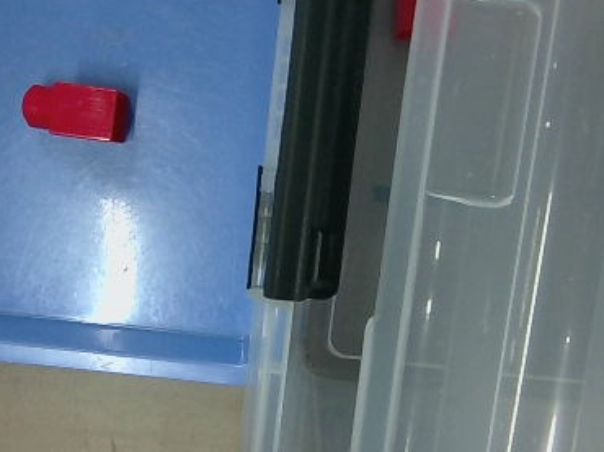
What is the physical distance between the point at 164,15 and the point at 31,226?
15.8cm

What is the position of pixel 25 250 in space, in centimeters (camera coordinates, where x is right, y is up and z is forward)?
(-17.8, -1.6, 48.5)

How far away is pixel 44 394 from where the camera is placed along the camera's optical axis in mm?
495

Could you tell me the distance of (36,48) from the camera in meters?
0.474

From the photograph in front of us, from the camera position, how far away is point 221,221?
0.486 metres

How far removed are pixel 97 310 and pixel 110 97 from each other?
0.455ft

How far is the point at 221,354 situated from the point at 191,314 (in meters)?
0.034

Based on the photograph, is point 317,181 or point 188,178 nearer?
point 317,181

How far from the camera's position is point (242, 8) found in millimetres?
474

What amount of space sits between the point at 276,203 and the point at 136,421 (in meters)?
0.251

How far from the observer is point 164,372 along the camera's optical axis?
0.469m

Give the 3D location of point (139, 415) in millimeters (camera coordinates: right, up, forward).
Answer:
(-108, -125, 498)

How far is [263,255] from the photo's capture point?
0.320 meters

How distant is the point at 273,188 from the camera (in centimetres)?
31.6

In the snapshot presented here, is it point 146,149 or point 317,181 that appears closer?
point 317,181

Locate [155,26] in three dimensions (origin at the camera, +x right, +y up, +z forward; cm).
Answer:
(-9.1, 12.4, 47.5)

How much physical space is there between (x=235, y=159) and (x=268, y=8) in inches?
3.76

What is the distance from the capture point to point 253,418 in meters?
0.329

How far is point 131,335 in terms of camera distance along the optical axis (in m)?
0.485

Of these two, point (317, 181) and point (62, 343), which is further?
point (62, 343)

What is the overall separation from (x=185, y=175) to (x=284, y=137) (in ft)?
0.605
